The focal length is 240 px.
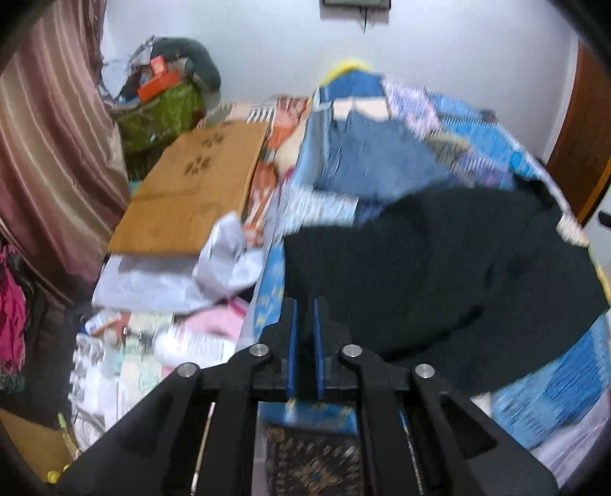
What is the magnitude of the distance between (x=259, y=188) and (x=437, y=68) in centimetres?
155.1

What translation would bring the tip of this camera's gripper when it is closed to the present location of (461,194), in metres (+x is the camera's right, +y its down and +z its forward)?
(0.187, -0.097, 0.103)

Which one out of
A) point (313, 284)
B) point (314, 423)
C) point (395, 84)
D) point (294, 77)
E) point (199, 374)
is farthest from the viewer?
point (294, 77)

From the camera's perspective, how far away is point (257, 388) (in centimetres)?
6.2

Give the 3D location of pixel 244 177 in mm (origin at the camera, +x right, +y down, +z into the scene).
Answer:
(-138, -151, 491)

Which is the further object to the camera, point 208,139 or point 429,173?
point 208,139

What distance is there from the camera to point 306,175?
40.5cm

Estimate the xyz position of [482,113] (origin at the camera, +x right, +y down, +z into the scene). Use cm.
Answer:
(129.8, -97.9, 115.2)

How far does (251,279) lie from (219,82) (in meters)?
1.490

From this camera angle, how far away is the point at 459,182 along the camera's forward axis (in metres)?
0.306

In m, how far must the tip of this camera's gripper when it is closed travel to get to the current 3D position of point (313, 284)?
0.089

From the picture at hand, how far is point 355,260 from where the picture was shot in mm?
217

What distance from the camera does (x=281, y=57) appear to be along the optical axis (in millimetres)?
1120

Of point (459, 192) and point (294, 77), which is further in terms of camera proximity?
point (294, 77)

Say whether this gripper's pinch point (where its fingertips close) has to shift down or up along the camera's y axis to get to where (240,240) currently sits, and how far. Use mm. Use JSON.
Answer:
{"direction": "up", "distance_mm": 45}

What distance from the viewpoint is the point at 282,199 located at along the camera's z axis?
0.350 metres

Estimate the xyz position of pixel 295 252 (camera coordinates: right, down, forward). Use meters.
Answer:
(-0.012, 0.007, 0.256)

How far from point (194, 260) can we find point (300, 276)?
0.295m

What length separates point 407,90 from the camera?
612 mm

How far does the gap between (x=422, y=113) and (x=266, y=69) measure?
3.722 feet

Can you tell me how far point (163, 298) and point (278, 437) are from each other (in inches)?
15.30

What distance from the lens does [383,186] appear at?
1.254ft

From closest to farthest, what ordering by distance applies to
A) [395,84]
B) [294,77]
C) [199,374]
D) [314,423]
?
[199,374], [314,423], [395,84], [294,77]

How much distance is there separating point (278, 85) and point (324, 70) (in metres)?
0.313

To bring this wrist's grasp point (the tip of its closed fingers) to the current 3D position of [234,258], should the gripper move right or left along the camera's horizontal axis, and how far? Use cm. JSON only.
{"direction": "left", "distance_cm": 12.1}

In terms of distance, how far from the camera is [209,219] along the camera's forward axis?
0.419 metres

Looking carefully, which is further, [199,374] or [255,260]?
[255,260]
